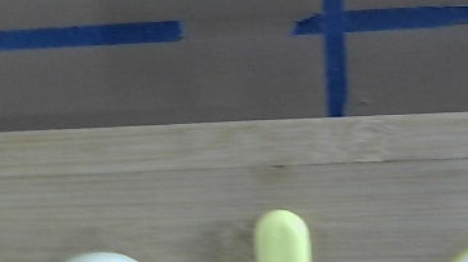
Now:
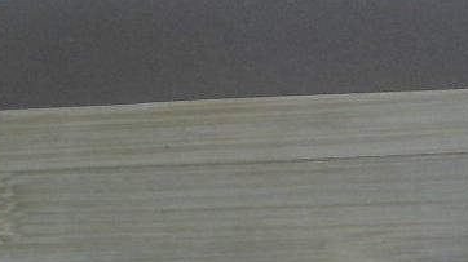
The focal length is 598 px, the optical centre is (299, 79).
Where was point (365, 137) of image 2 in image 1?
[119, 159]
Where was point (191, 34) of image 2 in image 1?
[18, 84]
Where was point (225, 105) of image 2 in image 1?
[29, 137]
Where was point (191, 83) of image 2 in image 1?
[20, 118]
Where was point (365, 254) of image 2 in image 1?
[120, 238]
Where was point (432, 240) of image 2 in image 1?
[163, 229]
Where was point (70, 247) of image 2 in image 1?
out of view
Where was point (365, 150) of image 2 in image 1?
[119, 168]
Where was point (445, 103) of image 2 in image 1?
[171, 136]
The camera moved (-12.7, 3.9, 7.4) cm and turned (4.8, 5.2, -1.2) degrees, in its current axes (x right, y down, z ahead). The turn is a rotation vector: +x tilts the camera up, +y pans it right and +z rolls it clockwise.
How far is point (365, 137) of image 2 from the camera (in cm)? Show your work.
Same point in image 1: (119, 159)
Lens distortion: small
Corrected for the turn = (119, 159) rotated by (-4.8, -5.2, 1.2) degrees = (52, 210)
Parallax in x = 52 - 365 = -313 px
Pixels from centre = 52 - 299 = -247 px
Depth = (focal length × move right - pixels from centre × move ahead) / parallax = (598 × (-12.7) - (-247) × 7.4) / (-313) = (-7594.6 - (-1827.8)) / (-313) = -5766.8 / (-313) = 18.4 cm
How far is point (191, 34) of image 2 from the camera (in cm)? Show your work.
Same point in image 1: (18, 84)
Lens distortion: small
Corrected for the turn = (18, 84) rotated by (-4.8, -5.2, 1.2) degrees = (-53, 129)
Parallax in x = -53 - 191 = -244 px
Pixels from centre = -53 - 299 = -352 px
Depth = (focal length × move right - pixels from centre × move ahead) / parallax = (598 × (-12.7) - (-352) × 7.4) / (-244) = (-7594.6 - (-2604.8)) / (-244) = -4989.8 / (-244) = 20.4 cm
